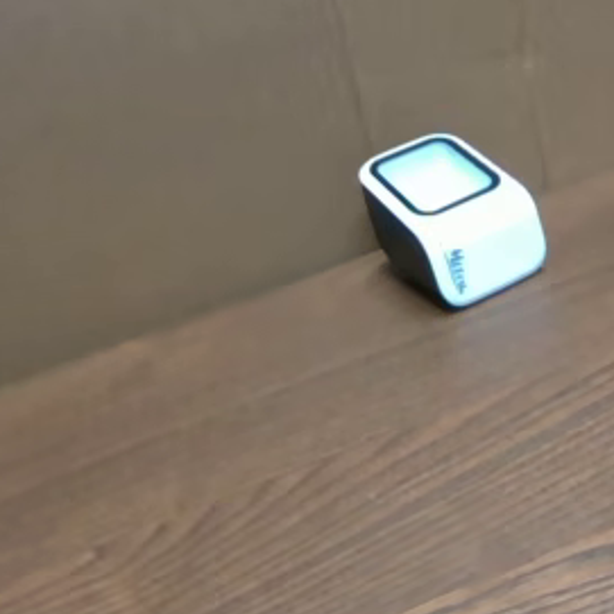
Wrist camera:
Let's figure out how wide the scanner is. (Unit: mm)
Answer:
110mm
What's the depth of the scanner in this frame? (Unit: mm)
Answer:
496mm
